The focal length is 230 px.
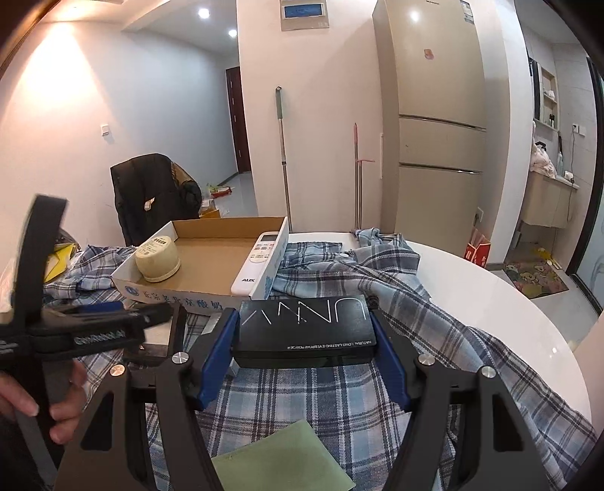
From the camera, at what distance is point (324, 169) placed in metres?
1.53

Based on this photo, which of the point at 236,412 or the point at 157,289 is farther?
the point at 157,289

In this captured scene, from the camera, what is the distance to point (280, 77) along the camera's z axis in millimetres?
1227

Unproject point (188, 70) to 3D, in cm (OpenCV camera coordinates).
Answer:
(-155.9, -251.1, 217.9)

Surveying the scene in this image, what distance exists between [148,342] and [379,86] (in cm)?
168.1

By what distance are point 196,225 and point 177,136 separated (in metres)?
2.73

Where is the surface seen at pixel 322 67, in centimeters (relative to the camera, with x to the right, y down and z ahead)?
(13.8, -120.7, 115.9)

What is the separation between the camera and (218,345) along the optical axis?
0.08 metres

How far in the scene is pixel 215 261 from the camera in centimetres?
34.1

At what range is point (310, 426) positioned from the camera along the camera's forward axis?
138mm

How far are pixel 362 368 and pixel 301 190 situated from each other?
5.091 ft

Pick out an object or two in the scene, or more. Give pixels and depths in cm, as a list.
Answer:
- black box [306,329]: 10.4 cm
- white table [491,302]: 22.8 cm

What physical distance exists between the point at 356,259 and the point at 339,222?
4.756ft

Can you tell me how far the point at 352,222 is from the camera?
5.600ft

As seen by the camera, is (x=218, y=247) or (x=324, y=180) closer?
(x=218, y=247)

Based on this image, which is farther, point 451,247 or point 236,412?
point 451,247

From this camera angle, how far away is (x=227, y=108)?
357.1 centimetres

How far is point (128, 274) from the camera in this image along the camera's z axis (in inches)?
11.46
